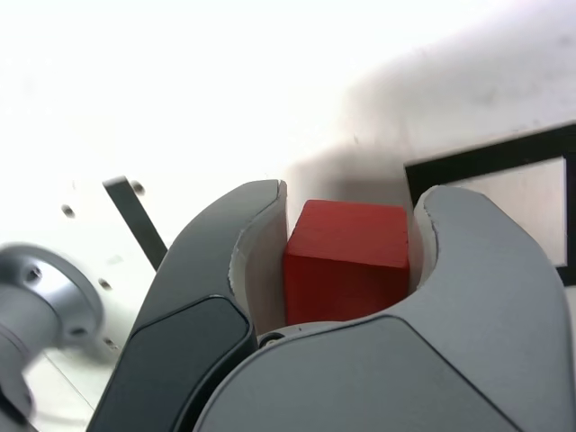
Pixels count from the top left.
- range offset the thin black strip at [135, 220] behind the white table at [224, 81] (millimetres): 55
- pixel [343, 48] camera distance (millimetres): 176
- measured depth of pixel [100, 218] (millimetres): 252
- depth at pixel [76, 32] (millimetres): 193
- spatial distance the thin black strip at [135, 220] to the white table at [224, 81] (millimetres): 120
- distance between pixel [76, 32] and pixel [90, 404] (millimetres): 363
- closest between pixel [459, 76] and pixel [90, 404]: pixel [459, 76]
